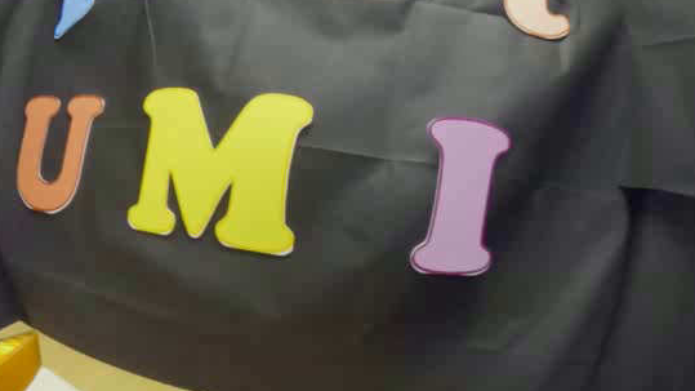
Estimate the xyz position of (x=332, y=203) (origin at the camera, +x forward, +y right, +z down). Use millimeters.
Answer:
(750, -29, 16)

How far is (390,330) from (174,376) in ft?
1.598

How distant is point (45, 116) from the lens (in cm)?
78.2

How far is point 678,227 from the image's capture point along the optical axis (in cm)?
70.2

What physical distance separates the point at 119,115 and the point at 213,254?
16.21 inches

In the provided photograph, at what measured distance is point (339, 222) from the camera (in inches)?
29.44

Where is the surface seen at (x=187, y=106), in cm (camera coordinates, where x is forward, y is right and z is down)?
(75.3, -32.0, -20.7)

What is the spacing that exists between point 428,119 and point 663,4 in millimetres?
835

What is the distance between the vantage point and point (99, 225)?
2.496 ft

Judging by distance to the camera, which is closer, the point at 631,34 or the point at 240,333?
the point at 240,333

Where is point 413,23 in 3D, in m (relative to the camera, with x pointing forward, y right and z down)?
(0.774, 0.132, -0.411)

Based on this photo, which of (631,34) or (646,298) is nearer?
(646,298)

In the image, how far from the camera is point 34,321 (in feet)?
2.496

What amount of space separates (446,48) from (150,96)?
620mm

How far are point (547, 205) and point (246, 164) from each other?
0.622m

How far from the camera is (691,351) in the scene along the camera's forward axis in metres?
0.574

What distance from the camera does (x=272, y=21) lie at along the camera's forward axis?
77.0cm

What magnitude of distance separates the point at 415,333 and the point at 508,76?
24.95 inches

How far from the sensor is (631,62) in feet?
2.774

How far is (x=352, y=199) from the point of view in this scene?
74.9 centimetres
